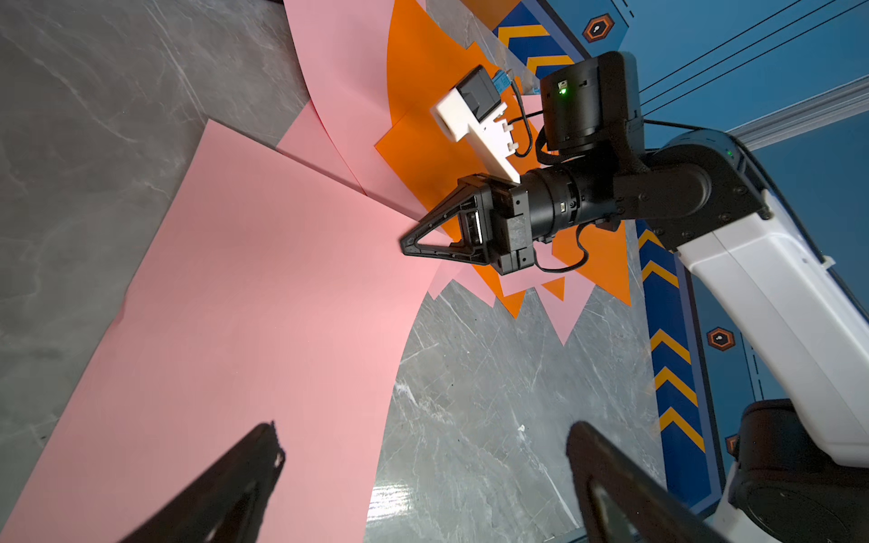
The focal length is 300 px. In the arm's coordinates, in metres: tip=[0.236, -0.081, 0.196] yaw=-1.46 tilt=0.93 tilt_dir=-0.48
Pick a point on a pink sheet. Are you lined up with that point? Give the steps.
Pink sheet: at (260, 326)
Going straight down, the gripper lands at: (283, 388)
Error right in the image ≈ -0.021 m
Error up in the image ≈ 0.044 m
Image right, in the arm's axes = (cos(yaw), sin(yaw)) = (cos(-1.46), sin(-1.46)) = (0.111, -0.994)
Image up, in the arm's axes = (-sin(yaw), cos(yaw)) = (0.994, 0.111)
Move = error right × image right + error up × image up = -0.021 × (0.111, -0.994) + 0.044 × (0.994, 0.111) = (0.041, 0.026) m
Goal = tip + move = (0.236, -0.081) + (0.041, 0.026) = (0.277, -0.055) m
Distance to move = √(0.041² + 0.026²) = 0.049 m
Lined up (within 0.02 m)? 0.049 ≥ 0.02, so no
